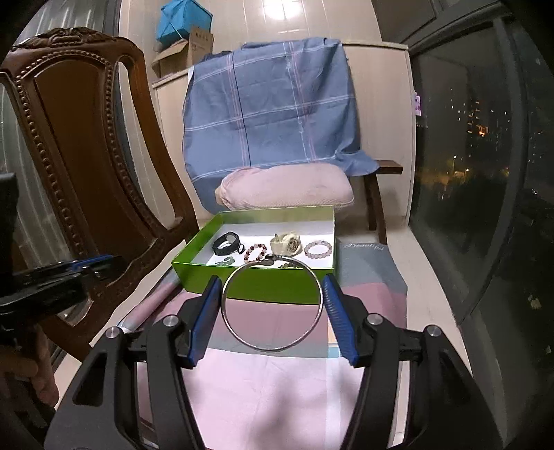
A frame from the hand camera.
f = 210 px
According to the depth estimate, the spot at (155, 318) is 308 mm from the camera.
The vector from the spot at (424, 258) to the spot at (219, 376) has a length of 1119 mm.
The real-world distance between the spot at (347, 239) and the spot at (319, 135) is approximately 604 mm.
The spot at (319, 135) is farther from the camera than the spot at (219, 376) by 790 mm.
